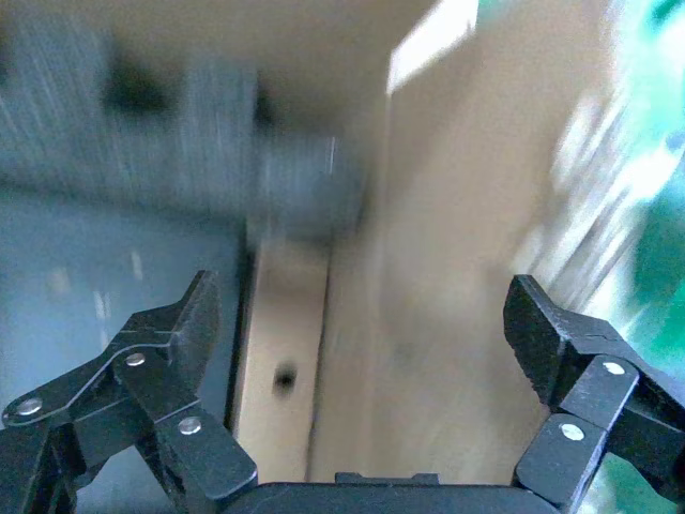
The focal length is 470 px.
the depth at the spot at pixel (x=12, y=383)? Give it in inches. 12.2 in, roughly.
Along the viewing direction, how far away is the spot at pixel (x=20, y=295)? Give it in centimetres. Approximately 31.3 cm.
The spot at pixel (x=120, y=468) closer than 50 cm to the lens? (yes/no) yes
